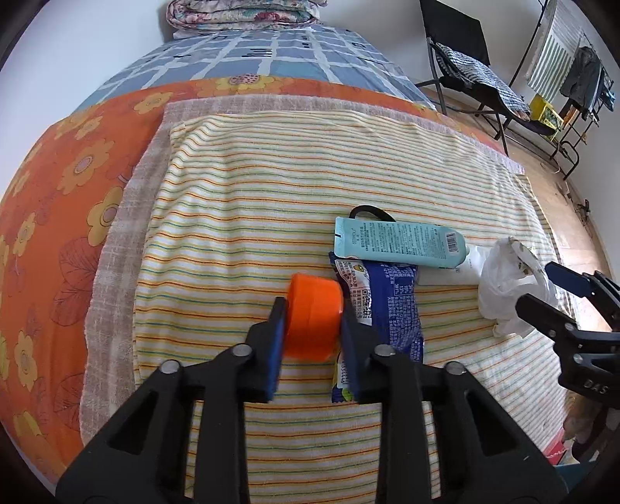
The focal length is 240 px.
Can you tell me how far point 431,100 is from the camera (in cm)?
121.3

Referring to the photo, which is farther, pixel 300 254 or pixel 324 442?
pixel 300 254

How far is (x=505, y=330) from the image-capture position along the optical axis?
5.53 inches

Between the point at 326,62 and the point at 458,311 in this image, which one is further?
the point at 326,62

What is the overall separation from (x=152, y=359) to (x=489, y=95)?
1.08 metres

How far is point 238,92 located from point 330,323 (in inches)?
13.47

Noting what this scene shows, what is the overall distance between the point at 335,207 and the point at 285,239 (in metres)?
0.05

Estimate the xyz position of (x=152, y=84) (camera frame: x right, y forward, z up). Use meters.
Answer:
(-0.361, 0.361, 0.365)

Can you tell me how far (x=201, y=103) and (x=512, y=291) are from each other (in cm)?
36.9

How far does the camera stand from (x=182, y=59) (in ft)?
1.51

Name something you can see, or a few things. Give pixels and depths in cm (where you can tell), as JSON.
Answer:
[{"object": "blue snack wrapper", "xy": [391, 306], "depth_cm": 13.4}, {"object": "orange flowered sheet", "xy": [50, 202]}, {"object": "black hair tie", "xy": [368, 209]}, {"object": "orange cap", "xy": [313, 318], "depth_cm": 10.4}, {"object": "teal tube", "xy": [399, 242], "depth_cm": 15.8}, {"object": "striped towel", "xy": [271, 202], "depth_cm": 18.0}]

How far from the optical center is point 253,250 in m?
0.16

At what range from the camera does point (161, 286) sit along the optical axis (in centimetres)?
13.1

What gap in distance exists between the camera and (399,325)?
131mm

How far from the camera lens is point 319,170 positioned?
0.672ft

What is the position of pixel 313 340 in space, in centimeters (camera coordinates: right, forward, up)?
(0.1, 10.4, -4.4)

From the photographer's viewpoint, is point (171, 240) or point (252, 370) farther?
point (171, 240)

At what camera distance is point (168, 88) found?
0.30 m
